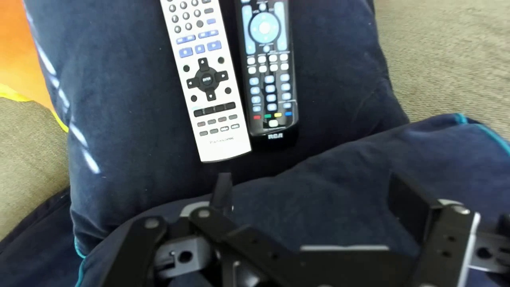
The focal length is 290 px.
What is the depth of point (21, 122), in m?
0.52
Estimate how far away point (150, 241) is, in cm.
9.7
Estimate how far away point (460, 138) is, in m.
0.19
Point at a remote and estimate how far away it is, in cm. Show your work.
Pixel: (193, 19)
Edge pixels: (181, 82), (233, 69)
Size in pixels = √((233 − 181)² + (82 − 69)²) = 54 px
Real size ≈ 4.9 cm
Distance = focal length × real size ÷ size in pixels = 290 × 4.9 ÷ 54 = 26.3 cm
